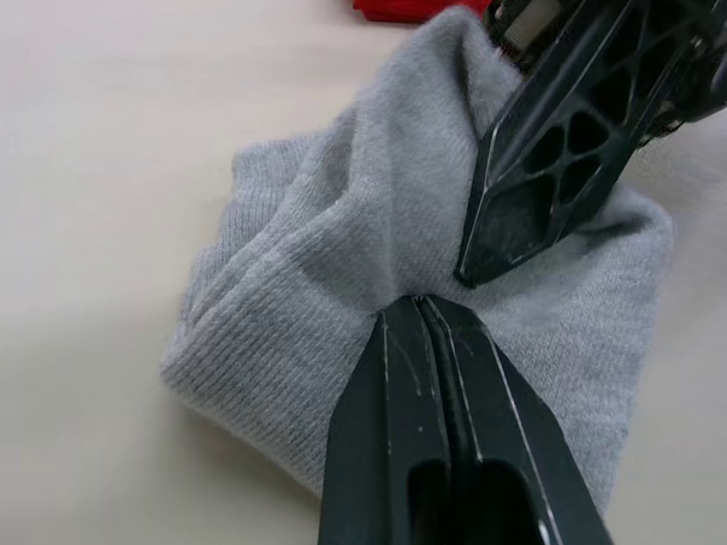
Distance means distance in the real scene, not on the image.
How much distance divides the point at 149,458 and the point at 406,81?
0.091 metres

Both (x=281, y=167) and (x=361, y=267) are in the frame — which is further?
(x=281, y=167)

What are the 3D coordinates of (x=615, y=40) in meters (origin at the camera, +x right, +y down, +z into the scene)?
(0.054, -0.050, 0.100)

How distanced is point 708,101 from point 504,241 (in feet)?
0.261

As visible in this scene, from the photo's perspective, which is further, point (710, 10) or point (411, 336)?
point (710, 10)

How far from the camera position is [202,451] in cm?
8.7

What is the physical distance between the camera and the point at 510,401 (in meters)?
0.065

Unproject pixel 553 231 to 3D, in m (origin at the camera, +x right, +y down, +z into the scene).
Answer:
(0.042, -0.009, 0.103)

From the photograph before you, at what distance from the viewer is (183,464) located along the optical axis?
85mm

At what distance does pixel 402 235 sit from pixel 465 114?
3.5 cm

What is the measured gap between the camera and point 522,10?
127mm

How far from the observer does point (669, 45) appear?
0.335ft

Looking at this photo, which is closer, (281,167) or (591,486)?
(591,486)

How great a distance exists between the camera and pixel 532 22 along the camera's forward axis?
12.8cm

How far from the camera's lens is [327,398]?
0.261 feet

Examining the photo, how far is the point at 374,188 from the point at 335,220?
0.033ft

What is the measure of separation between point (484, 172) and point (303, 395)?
0.058 meters

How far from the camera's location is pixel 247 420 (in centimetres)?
7.6

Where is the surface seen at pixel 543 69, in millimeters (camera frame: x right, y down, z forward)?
(39, -44, 101)

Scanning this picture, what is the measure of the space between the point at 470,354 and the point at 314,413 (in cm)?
2.8

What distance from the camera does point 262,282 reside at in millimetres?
78
